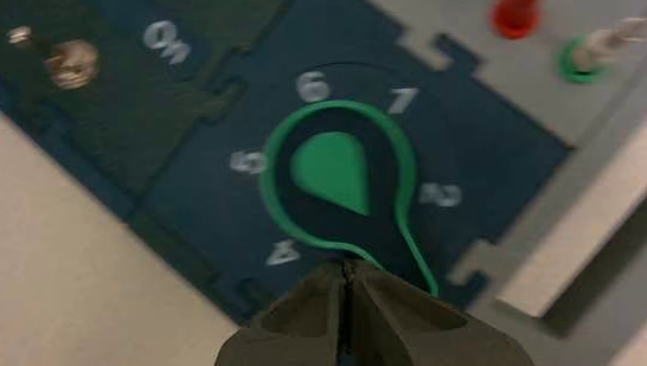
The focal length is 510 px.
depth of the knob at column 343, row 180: 0.140 m
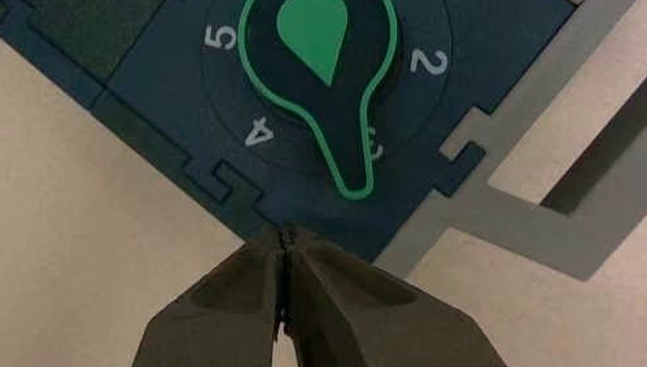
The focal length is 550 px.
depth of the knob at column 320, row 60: 0.140 m
